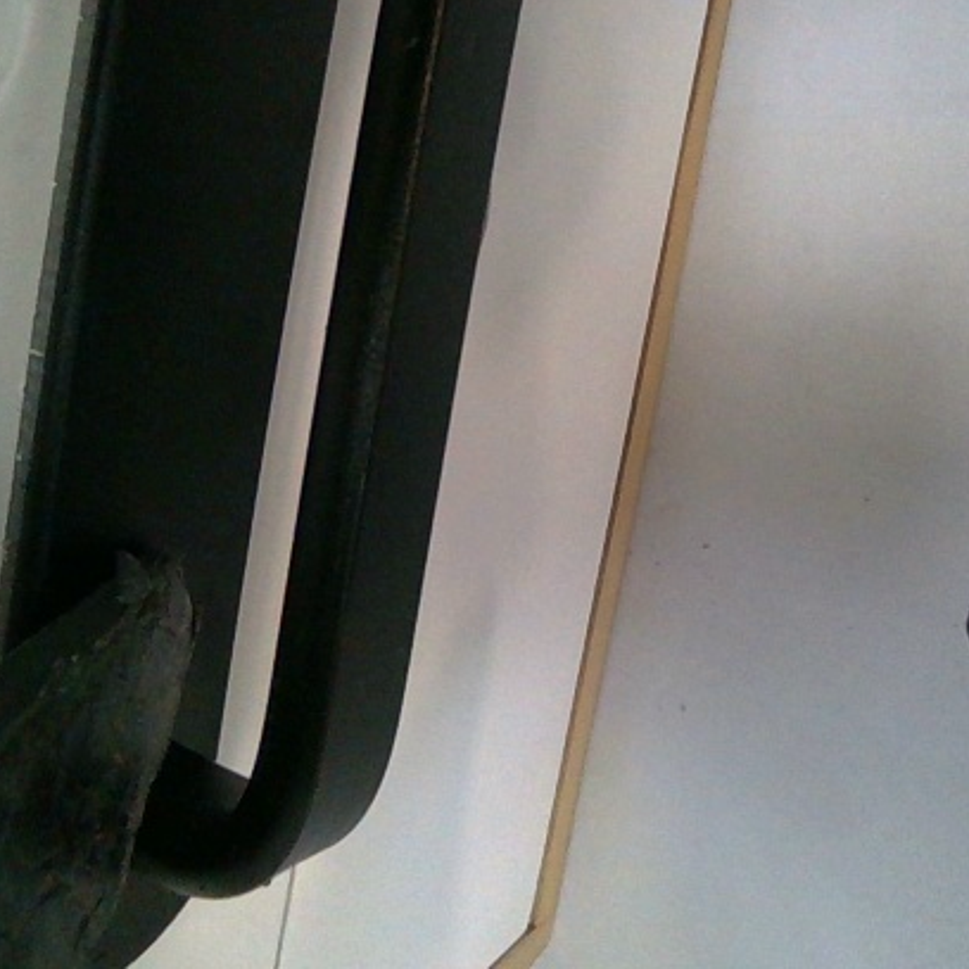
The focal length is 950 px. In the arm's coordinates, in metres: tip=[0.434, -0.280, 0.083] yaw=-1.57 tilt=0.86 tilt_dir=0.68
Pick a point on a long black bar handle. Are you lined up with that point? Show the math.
Long black bar handle: at (364, 376)
Spot straight below the gripper: (868, 556)
Gap right in the image ≈ -0.004 m
Gap up in the image ≈ 0.019 m
Image right, in the arm's axes = (cos(yaw), sin(yaw)) = (cos(-1.57), sin(-1.57)) = (0.001, -1.000)
Image up, in the arm's axes = (-sin(yaw), cos(yaw)) = (1.000, 0.001)
Move = gap right × image right + gap up × image up = -0.004 × (0.001, -1.000) + 0.019 × (1.000, 0.001) = (0.019, 0.004) m
New position = tip + move = (0.434, -0.280) + (0.019, 0.004) = (0.453, -0.276) m
Distance to move = √(0.019² + 0.004²) = 0.019 m
Lined up (within 0.02 m)? 0.019 < 0.02, so yes
